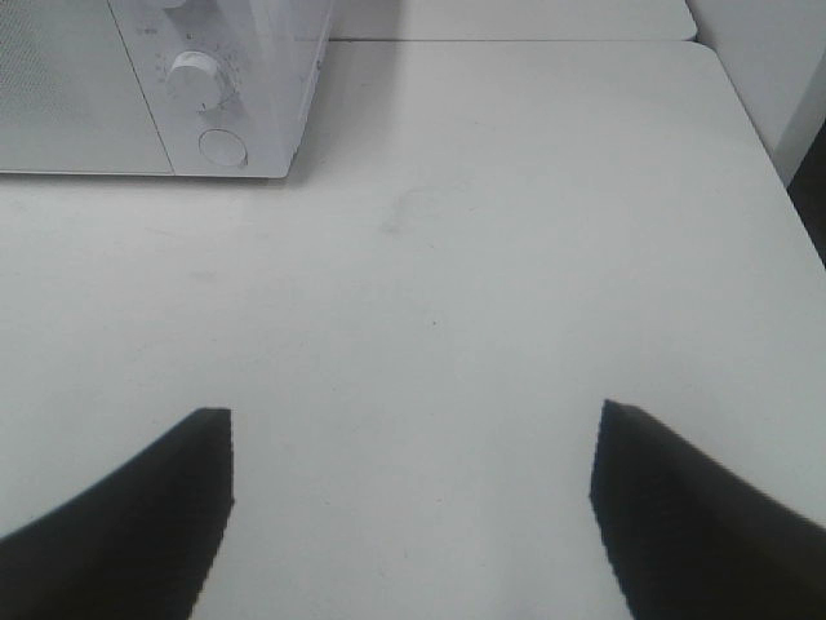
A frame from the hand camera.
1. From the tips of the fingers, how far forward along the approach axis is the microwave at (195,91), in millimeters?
Approx. 365 mm
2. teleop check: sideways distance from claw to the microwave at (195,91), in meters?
0.142 m to the left
